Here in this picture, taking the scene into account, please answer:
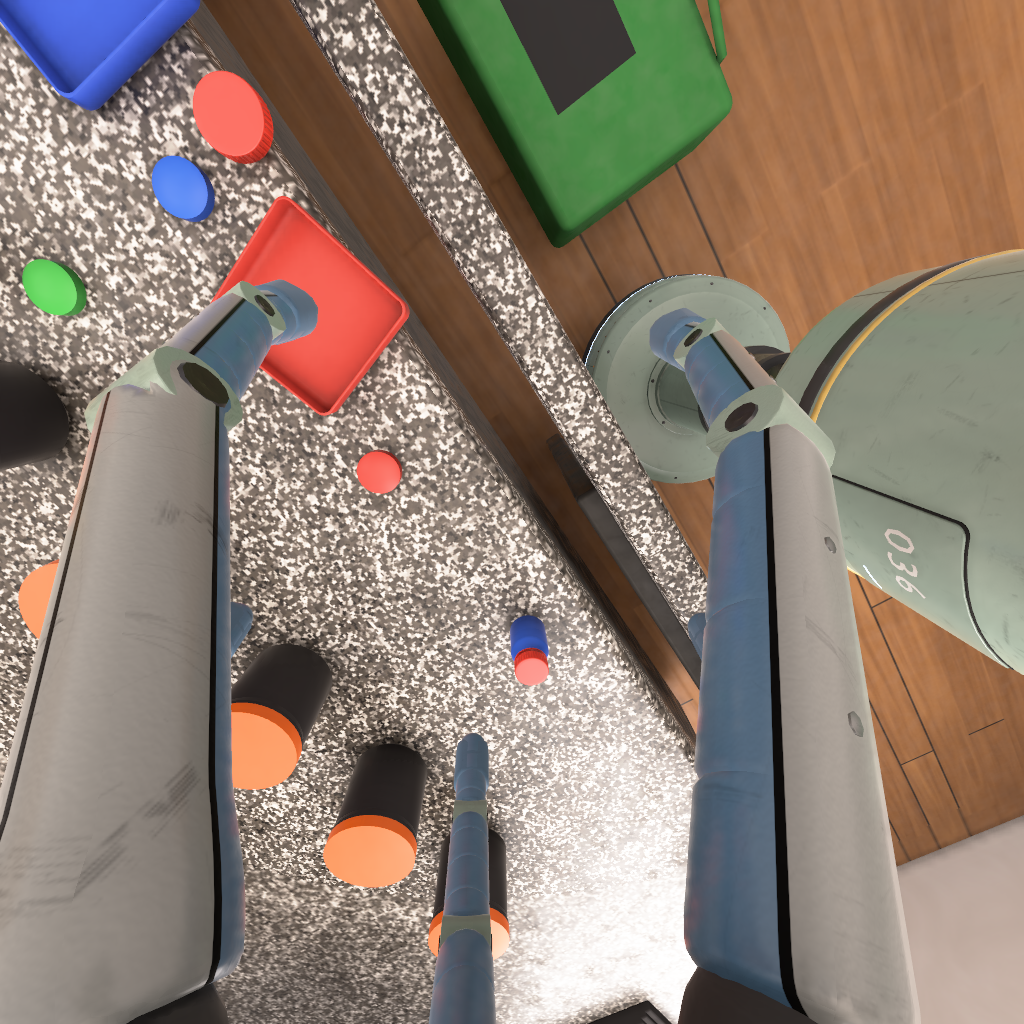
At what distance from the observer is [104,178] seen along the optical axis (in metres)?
0.373

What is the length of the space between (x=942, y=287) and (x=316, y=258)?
19.60 inches

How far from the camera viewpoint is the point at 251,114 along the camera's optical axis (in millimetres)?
349

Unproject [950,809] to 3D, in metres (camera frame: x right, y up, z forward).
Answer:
(1.773, -1.203, 1.801)

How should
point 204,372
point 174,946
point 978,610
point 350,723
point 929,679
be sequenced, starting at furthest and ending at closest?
1. point 929,679
2. point 350,723
3. point 978,610
4. point 204,372
5. point 174,946

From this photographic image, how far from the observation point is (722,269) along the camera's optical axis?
111.1 cm

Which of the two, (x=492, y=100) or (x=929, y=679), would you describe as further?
(x=929, y=679)

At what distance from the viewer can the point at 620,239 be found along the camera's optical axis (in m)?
1.083

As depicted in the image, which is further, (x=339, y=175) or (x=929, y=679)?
(x=929, y=679)

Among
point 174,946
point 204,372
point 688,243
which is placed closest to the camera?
point 174,946

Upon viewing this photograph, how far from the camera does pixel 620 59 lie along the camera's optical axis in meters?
0.755

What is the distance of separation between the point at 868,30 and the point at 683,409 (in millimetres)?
978

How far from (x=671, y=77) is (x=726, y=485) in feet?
3.445

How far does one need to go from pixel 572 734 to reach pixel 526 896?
1.100ft

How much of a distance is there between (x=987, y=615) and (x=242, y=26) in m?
1.521

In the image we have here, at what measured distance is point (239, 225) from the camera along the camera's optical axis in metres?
0.387

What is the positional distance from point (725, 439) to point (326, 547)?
1.595ft

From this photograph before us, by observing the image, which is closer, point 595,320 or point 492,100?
point 492,100

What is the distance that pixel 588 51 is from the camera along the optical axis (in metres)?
0.751

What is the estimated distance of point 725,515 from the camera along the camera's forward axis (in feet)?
0.198

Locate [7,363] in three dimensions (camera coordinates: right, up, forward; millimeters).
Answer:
(-461, 136, 407)

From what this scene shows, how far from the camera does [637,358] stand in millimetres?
920

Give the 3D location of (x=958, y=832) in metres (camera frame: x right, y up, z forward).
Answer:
(1.854, -1.331, 1.850)
